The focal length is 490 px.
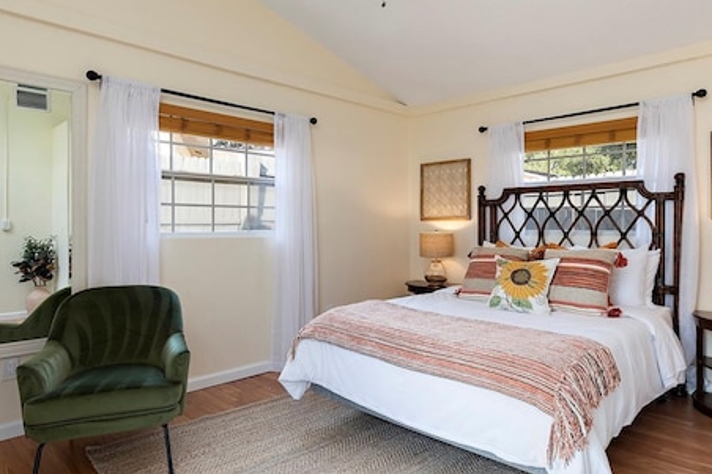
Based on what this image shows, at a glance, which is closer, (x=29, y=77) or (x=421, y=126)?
(x=29, y=77)

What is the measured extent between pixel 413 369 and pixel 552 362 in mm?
670

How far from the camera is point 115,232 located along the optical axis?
3.33 meters

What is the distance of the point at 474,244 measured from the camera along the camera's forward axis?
4.80 meters

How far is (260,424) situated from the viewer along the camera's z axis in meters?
3.19

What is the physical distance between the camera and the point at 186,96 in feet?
12.2

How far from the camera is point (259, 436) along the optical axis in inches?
118

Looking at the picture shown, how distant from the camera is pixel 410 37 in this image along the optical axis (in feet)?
13.4

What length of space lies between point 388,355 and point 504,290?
3.79 ft

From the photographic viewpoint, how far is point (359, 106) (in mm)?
4945

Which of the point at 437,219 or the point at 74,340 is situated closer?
the point at 74,340

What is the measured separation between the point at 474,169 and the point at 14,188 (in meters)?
3.75

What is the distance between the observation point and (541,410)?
2.00 meters

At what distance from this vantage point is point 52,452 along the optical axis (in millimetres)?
2811

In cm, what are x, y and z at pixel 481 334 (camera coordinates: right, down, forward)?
(67, 52, 260)

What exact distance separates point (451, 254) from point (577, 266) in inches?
64.9

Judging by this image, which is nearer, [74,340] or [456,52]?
[74,340]

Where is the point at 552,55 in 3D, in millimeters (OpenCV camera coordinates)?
(1619, -1493, 3945)

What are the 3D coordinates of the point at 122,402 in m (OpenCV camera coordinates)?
(-1.14, 0.80, 2.44)

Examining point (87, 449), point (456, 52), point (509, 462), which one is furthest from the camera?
point (456, 52)

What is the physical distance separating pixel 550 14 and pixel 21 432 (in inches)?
175

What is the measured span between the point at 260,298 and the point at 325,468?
1.92 m

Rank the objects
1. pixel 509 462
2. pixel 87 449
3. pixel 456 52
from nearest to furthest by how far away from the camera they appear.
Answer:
pixel 509 462, pixel 87 449, pixel 456 52
